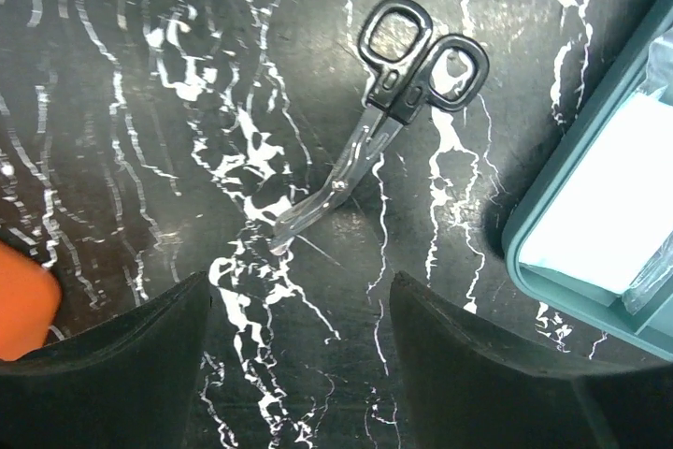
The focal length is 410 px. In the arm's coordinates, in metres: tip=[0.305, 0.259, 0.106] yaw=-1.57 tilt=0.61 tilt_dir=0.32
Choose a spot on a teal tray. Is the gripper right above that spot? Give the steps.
Teal tray: pixel (660, 329)
Spot straight below the gripper: (330, 219)
Offset right in the image ≈ 0.173 m
Offset up in the image ≈ -0.049 m
Image right, in the arm's axes = (cos(yaw), sin(yaw)) = (cos(-1.57), sin(-1.57)) = (0.001, -1.000)
Image up, in the arm's axes = (-sin(yaw), cos(yaw)) = (1.000, 0.001)
Move = offset right · image right + offset up · image up = 0.173 · (0.001, -1.000) + (-0.049) · (1.000, 0.001) = (-0.049, -0.173) m
Goal = tip + move = (0.305, 0.259) + (-0.049, -0.173) = (0.256, 0.086) m
Length of the move = √((-0.049)² + (-0.173)²) = 0.180 m
Lined up (within 0.02 m)? 0.180 ≥ 0.02, so no
